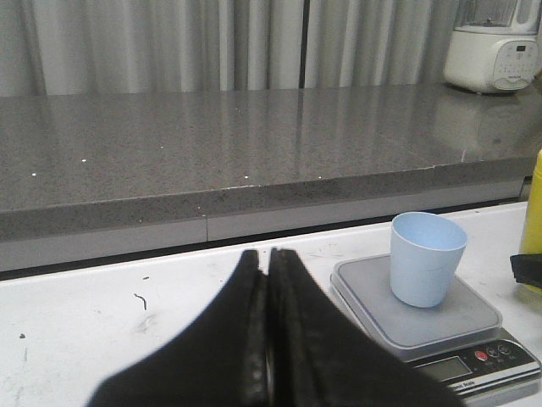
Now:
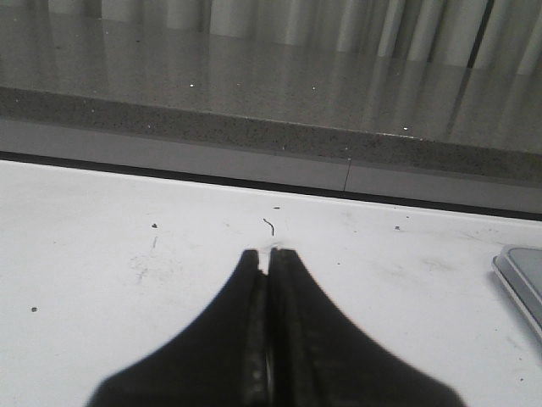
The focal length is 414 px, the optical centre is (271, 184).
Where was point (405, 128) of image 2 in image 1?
[246, 177]
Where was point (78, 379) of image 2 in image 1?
out of view
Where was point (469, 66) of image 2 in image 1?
[301, 86]
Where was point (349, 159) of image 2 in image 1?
[204, 215]
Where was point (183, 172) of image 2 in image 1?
[43, 266]
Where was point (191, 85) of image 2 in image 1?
[33, 174]
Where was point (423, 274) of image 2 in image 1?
hidden
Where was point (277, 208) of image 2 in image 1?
[146, 278]
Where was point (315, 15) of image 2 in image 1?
[153, 62]
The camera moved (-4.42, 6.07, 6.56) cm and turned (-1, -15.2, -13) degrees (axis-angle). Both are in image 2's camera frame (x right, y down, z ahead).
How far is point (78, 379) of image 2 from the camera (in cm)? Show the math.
Same point in image 1: out of view, so can't triangulate
Depth: about 27.6 cm
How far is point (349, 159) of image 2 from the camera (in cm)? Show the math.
Same point in image 1: (204, 215)
Lens distortion: small
Corrected for the turn = (204, 215) rotated by (1, 15.2, 13) degrees = (309, 204)
Disparity in y = 204 - 159 = 45 px
Pixels from centre = 204 - 184 = 20 px
Depth = (focal length * move down - pixels from centre * move ahead) / disparity = (414 * 6.07 - 20 * 6.56) / 45 = (2512.98 - 131.2) / 45 = 2381.78 / 45 = 52.9 cm
